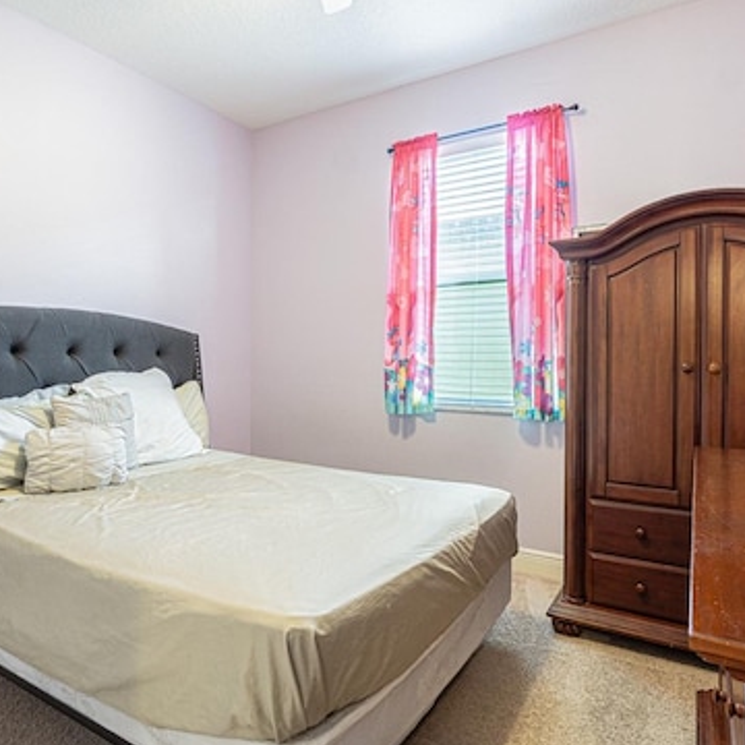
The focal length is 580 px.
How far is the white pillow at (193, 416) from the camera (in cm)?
305.9
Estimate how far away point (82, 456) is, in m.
2.057
